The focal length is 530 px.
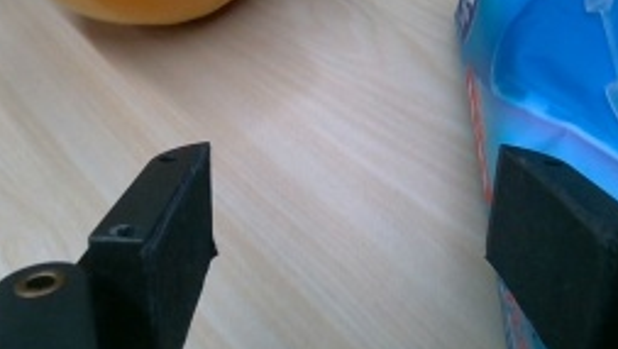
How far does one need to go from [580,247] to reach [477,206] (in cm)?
11.8

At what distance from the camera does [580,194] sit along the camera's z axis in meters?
0.081

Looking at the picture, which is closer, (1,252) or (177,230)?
(177,230)

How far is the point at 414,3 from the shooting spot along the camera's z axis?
0.862ft

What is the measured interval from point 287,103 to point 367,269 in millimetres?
83

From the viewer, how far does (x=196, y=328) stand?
0.558ft

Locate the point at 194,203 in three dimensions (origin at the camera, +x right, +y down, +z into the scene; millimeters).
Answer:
(-19, 5, 89)

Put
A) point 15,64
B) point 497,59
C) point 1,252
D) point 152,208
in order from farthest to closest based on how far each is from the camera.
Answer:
point 15,64
point 1,252
point 497,59
point 152,208

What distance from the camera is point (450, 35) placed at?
0.810 feet

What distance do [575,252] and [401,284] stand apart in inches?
4.01

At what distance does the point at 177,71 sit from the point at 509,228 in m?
0.184

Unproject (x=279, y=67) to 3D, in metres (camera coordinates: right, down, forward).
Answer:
(-0.013, -0.049, 0.239)

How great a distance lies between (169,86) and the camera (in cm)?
23.6

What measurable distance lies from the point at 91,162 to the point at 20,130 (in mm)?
40

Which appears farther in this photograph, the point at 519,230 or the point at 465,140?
the point at 465,140

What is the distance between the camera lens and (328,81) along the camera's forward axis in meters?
0.232

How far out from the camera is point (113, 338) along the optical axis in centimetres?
7.2

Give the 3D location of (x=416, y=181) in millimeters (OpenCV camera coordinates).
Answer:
(40, 2, 199)

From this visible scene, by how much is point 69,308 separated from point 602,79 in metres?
0.141

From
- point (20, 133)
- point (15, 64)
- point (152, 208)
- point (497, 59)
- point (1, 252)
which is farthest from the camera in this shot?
point (15, 64)

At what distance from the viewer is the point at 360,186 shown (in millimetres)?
199

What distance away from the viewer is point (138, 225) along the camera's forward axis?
0.072 metres
